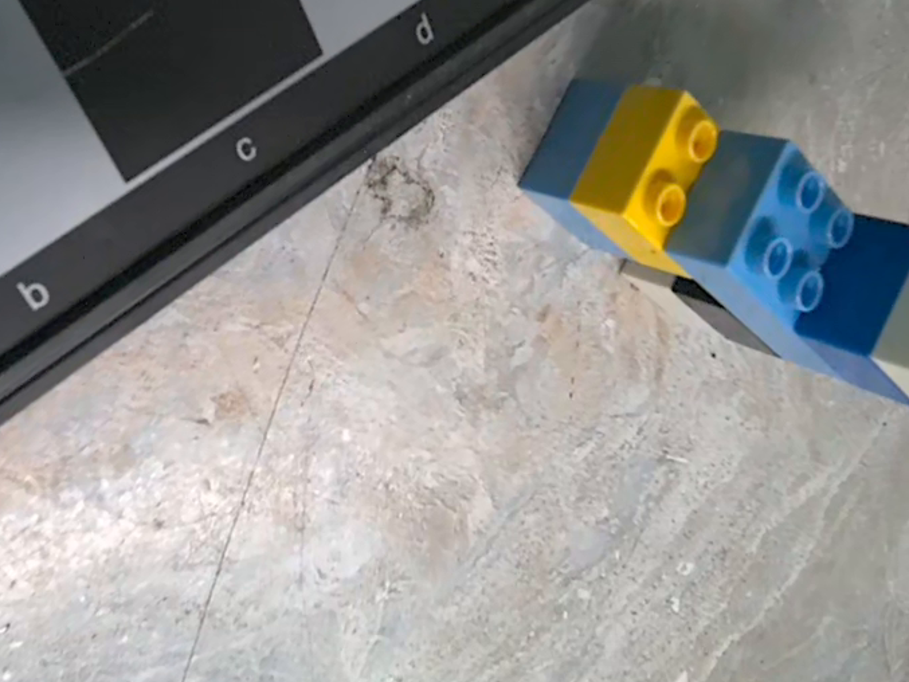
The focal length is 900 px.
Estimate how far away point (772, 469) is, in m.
0.33
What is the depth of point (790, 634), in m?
0.35
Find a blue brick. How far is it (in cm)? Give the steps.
Location: (755, 238)
Edges: (728, 309), (832, 193)
Size in pixels = sqrt((832 - 728)**2 + (309 - 193)**2) = 156 px
Actual size ~ 3.5 cm
Depth = focal length * actual size / size in pixels = 900 * 3.5 / 156 = 20.2 cm
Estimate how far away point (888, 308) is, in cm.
20.9
